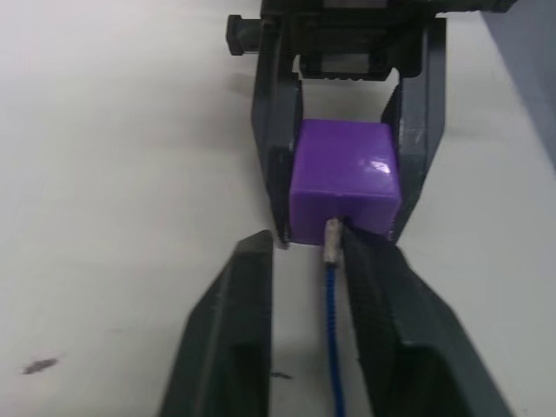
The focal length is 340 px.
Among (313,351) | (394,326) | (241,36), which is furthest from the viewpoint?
(241,36)

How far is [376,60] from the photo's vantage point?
0.403 feet

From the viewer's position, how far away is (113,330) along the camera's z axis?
0.10 meters

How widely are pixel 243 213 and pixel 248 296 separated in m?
0.05

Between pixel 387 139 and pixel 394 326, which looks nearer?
pixel 394 326

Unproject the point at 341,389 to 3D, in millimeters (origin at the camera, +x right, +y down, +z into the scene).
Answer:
(16, 45, 84)

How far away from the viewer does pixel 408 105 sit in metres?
0.10

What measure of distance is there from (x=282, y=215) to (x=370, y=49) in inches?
2.67

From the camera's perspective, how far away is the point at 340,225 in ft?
0.32

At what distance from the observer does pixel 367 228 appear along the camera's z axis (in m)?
0.10

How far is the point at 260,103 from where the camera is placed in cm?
10.9

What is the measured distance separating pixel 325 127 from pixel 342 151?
12 mm

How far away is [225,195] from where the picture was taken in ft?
0.40

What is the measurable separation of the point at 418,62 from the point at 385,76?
0.03 meters

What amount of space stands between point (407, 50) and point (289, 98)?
0.04 meters

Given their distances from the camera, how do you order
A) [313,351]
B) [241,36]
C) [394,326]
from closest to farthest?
[394,326], [313,351], [241,36]

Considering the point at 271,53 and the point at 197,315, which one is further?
the point at 271,53

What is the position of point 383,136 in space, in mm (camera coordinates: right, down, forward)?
(31, -21, 101)

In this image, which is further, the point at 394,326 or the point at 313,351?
the point at 313,351

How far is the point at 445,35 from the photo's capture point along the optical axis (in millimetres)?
102

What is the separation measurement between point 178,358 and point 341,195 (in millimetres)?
56

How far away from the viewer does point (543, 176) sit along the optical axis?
0.404 ft

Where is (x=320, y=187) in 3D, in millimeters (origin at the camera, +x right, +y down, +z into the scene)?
(11, -6, 93)
